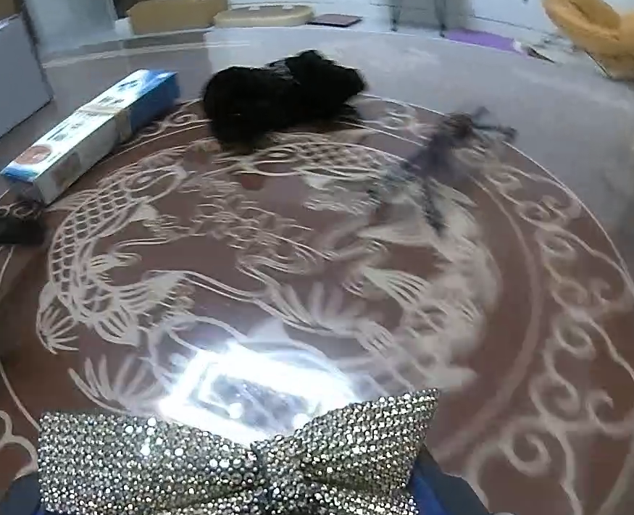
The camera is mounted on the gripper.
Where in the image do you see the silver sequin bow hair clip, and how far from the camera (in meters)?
(230, 476), 0.073 m
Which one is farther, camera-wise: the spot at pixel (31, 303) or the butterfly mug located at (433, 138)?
no butterfly mug visible
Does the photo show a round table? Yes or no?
yes
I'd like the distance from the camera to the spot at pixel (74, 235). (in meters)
around 0.219 m
